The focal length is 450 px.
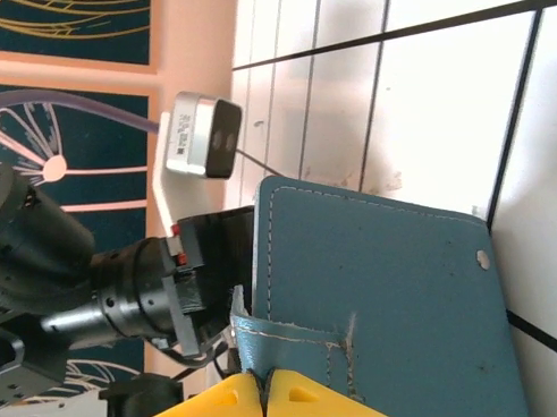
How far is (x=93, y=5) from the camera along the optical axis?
612mm

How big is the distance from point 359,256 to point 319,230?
14 millimetres

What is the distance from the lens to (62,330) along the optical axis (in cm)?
25.5

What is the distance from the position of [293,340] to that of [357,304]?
29mm

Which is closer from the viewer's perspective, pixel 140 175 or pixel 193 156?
pixel 193 156

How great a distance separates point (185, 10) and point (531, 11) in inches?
22.65

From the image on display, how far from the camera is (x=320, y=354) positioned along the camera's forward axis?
10.5 centimetres

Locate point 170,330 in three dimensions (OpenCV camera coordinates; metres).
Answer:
(-0.061, 0.069, 0.245)

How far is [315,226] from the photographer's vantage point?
0.416 feet

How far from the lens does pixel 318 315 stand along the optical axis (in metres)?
0.116

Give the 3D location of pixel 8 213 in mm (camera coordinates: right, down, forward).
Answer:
(-126, 2, 203)

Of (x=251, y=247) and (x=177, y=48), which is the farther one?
(x=177, y=48)

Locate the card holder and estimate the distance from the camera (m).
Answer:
(382, 288), 0.129 m

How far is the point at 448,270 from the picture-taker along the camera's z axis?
142 mm

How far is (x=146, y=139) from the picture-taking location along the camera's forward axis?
66.8cm

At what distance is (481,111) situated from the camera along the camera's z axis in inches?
6.72

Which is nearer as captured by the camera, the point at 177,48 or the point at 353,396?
the point at 353,396

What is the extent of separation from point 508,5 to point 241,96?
429 millimetres
